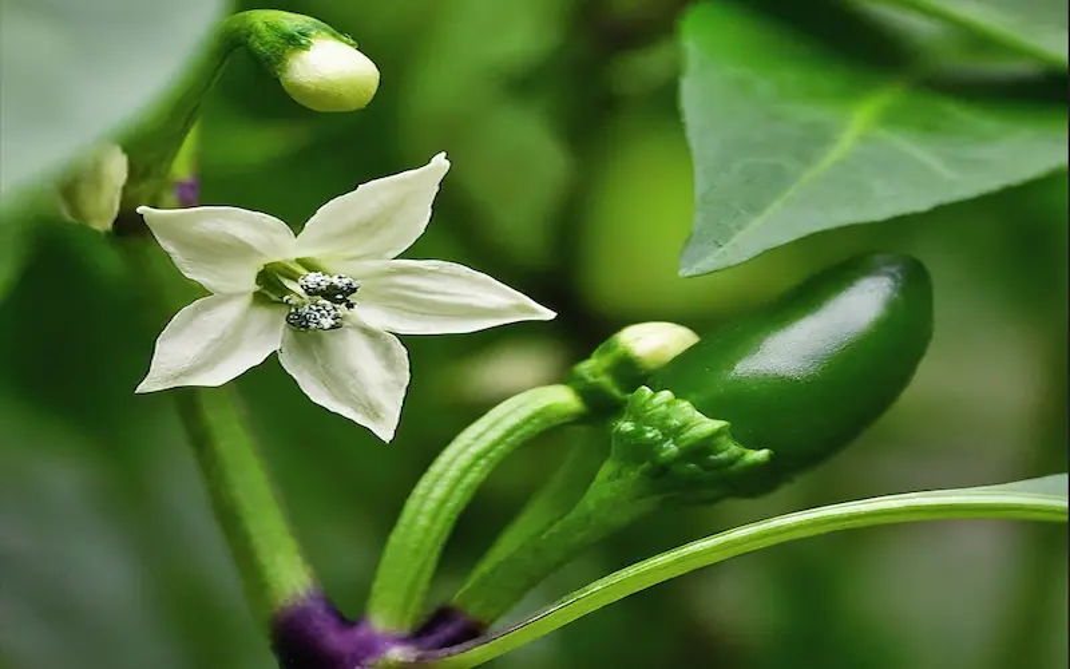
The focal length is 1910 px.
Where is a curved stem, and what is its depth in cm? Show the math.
Location: (455, 495)
Opposite edges: (369, 618), (549, 386)
Span in pixels = sqrt((549 - 369)^2 + (618 - 386)^2) = 294 px
Physical span ≈ 1.9 cm
Depth = focal length * physical span / span in pixels = 1910 * 1.9 / 294 = 12.3 cm
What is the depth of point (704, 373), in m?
0.12
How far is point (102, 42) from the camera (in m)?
0.11
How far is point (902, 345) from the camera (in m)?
0.12
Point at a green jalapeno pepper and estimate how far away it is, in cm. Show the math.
Location: (811, 360)
Opposite edges: (712, 416), (931, 293)
Span in pixels = sqrt((931 - 712)^2 + (416 - 293)^2) = 251 px
Physical span ≈ 1.6 cm
Depth = focal length * physical span / span in pixels = 1910 * 1.6 / 251 = 12.2 cm
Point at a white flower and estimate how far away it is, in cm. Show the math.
Location: (321, 295)
Opposite edges: (173, 319), (550, 311)
Span in pixels = sqrt((550 - 173)^2 + (319 - 311)^2) = 377 px
Physical span ≈ 2.3 cm
Depth = focal length * physical span / span in pixels = 1910 * 2.3 / 377 = 11.7 cm
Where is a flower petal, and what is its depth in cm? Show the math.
Location: (436, 297)
Opposite edges: (332, 270), (554, 313)
Span in pixels = sqrt((554 - 332)^2 + (313 - 270)^2) = 226 px
Physical span ≈ 1.4 cm
Depth = focal length * physical span / span in pixels = 1910 * 1.4 / 226 = 11.8 cm
